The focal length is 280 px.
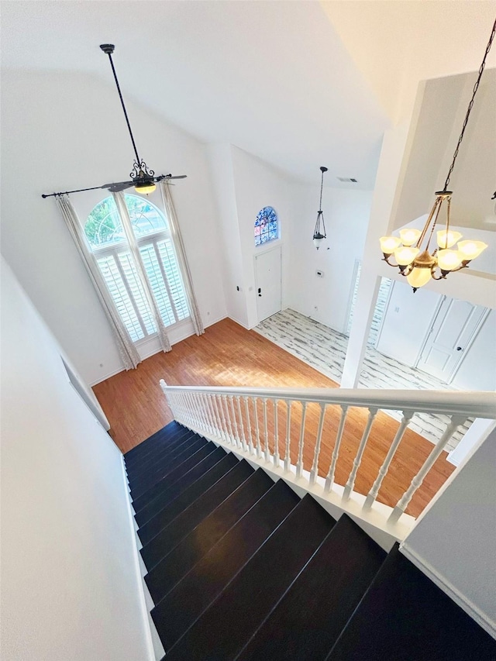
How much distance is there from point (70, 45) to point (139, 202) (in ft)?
7.62

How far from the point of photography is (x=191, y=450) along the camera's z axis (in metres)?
3.62

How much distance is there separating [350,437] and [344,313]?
3218 millimetres

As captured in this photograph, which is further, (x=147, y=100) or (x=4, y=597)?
(x=147, y=100)

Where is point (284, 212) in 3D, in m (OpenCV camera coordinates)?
(0.86, -2.76, 6.67)

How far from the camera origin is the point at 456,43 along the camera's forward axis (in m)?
2.40

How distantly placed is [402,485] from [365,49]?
4642mm

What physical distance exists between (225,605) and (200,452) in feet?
6.87

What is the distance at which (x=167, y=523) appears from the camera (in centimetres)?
228

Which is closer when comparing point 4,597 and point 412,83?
point 4,597

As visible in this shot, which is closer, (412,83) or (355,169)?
(412,83)

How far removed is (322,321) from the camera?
7.19m

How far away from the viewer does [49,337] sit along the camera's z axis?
380cm

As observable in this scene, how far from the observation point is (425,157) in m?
3.33

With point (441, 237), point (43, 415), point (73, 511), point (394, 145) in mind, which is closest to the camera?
point (73, 511)

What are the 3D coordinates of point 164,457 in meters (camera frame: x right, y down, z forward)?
(-1.09, 1.66, 3.71)

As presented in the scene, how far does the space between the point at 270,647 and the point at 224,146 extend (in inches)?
238

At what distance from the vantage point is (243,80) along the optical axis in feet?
10.4

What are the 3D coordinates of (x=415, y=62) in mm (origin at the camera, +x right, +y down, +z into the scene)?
(1577, -2531, 2684)

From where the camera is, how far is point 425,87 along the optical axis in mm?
2775

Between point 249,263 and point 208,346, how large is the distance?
215cm

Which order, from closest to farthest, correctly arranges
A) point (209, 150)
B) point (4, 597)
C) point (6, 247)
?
1. point (4, 597)
2. point (6, 247)
3. point (209, 150)

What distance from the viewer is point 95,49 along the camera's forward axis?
3.27 m
